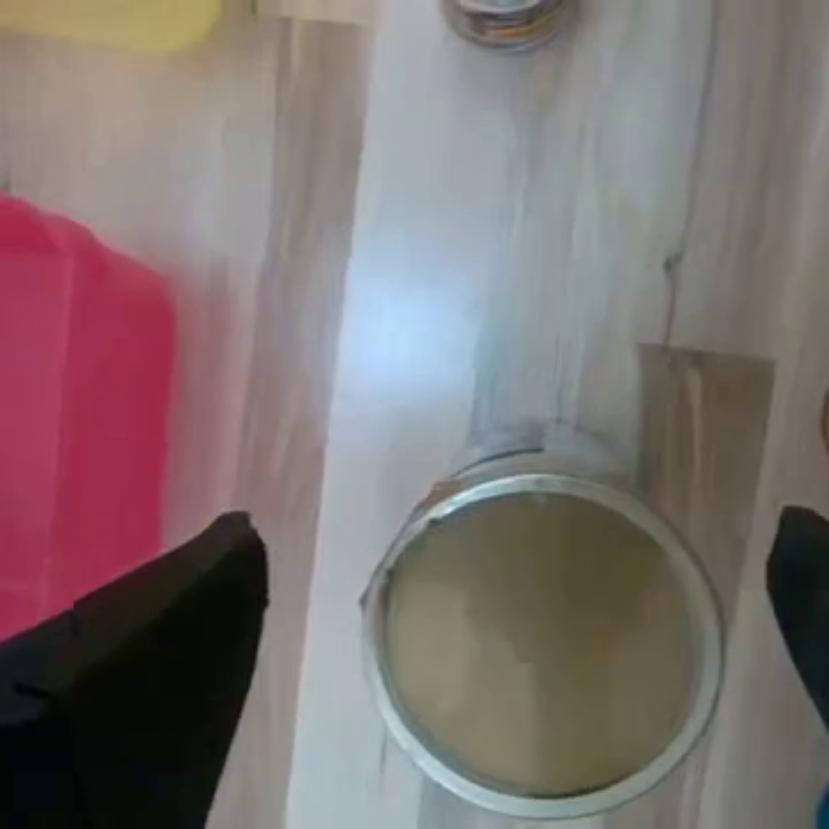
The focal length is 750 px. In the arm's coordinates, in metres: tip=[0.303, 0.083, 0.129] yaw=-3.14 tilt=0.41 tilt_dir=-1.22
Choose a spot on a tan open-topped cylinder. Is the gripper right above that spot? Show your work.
Tan open-topped cylinder: at (542, 636)
Where the gripper would land: (522, 542)
Error right in the picture: about 0.003 m
Error up in the picture: about -0.016 m
Picture right, in the arm's axes = (cos(yaw), sin(yaw)) = (cos(-3.14), sin(-3.14)) = (-1.000, -0.002)
Picture up, in the arm's axes = (-sin(yaw), cos(yaw)) = (0.002, -1.000)
Move = error right * picture right + error up * picture up = 0.003 * (-1.000, -0.002) + (-0.016) * (0.002, -1.000) = (-0.003, 0.016) m
New position = tip + move = (0.303, 0.083) + (-0.003, 0.016) = (0.300, 0.099) m
Distance to move = sqrt((-0.003)^2 + 0.016^2) = 0.016 m
Lined up (within 0.02 m)? 0.016 < 0.02, so yes
